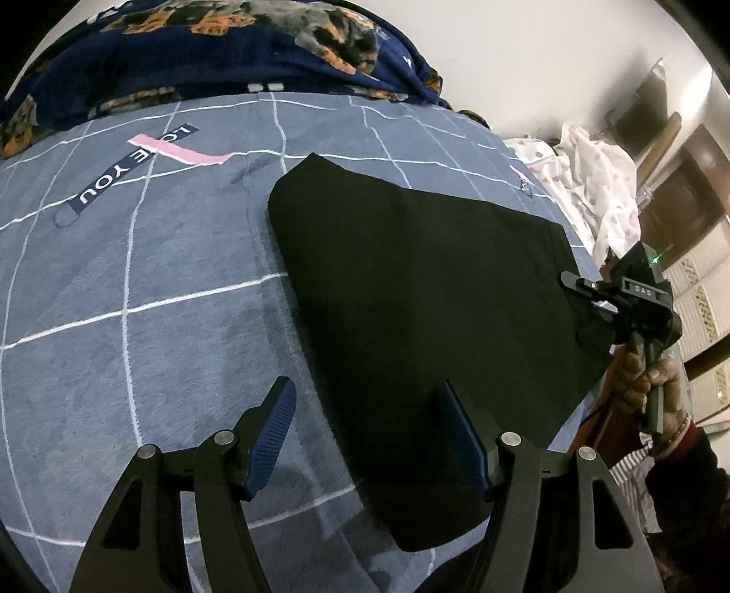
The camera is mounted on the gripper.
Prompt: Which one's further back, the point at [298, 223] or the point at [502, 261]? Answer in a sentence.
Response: Depth comparison of the point at [298, 223] and the point at [502, 261]: the farther is the point at [502, 261].

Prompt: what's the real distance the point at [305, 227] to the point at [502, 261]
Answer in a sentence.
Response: The point at [305, 227] and the point at [502, 261] are 154 mm apart.

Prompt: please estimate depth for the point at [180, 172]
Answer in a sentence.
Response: As far as I can tell, the point at [180, 172] is 169 mm from the camera.

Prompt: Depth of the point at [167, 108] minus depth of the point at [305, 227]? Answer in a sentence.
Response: The range offset of the point at [167, 108] beyond the point at [305, 227] is 37 mm.

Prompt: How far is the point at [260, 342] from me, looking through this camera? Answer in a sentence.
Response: The photo places the point at [260, 342] at a depth of 143 mm.

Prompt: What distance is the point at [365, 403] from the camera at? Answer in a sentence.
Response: Seen from the camera, the point at [365, 403] lies at a depth of 130 mm.

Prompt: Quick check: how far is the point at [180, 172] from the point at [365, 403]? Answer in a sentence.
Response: The real-world distance between the point at [180, 172] and the point at [365, 403] is approximately 219 mm.

